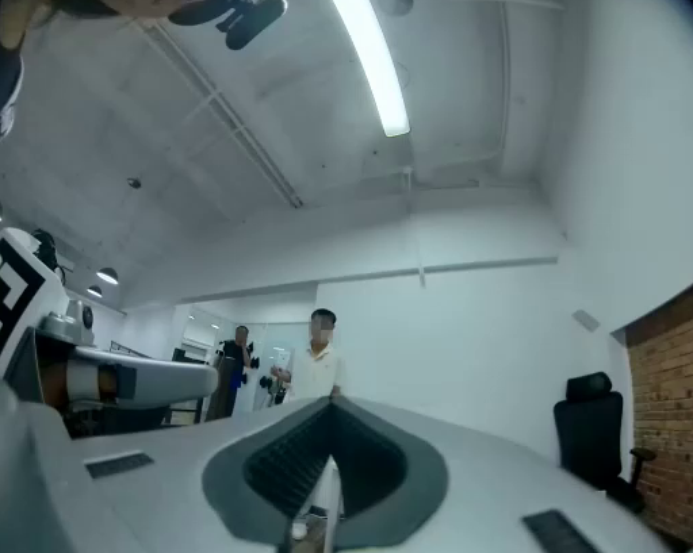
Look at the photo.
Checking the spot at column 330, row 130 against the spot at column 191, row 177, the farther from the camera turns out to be the spot at column 191, row 177.
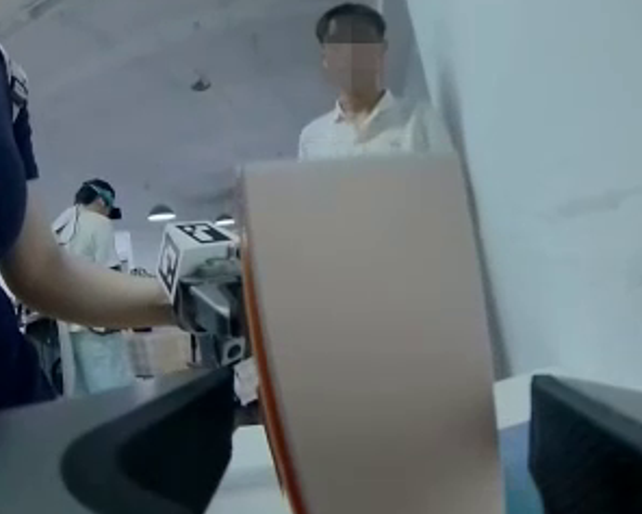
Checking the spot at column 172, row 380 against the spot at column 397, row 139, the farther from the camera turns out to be the spot at column 397, row 139.
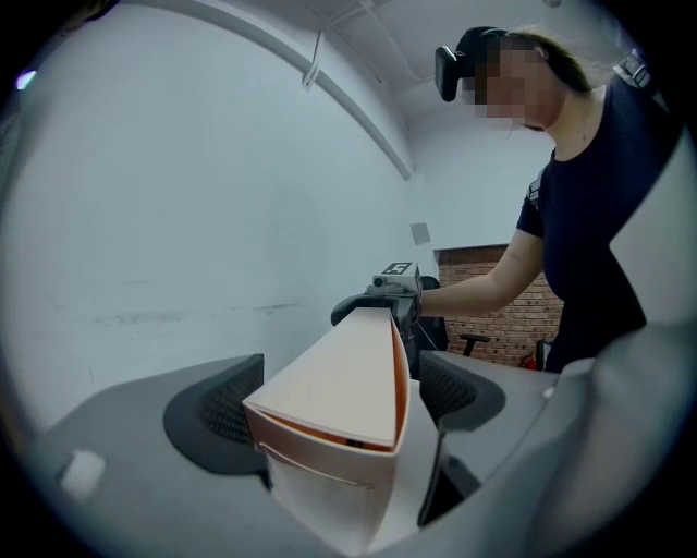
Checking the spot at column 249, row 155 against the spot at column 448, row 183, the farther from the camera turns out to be the spot at column 448, row 183.
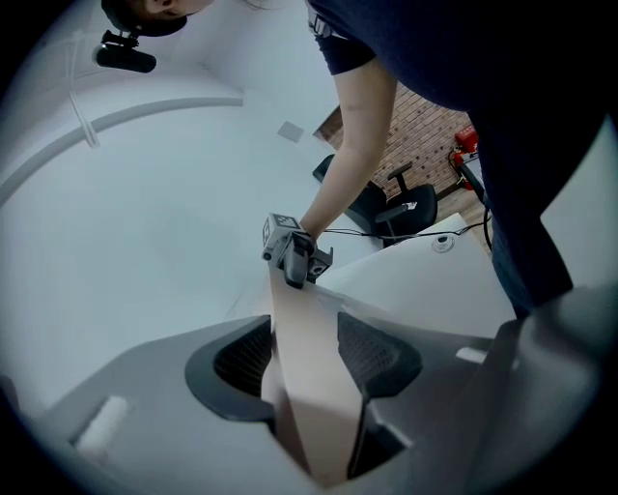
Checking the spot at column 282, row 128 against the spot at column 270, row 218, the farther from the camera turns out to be the spot at column 282, row 128.
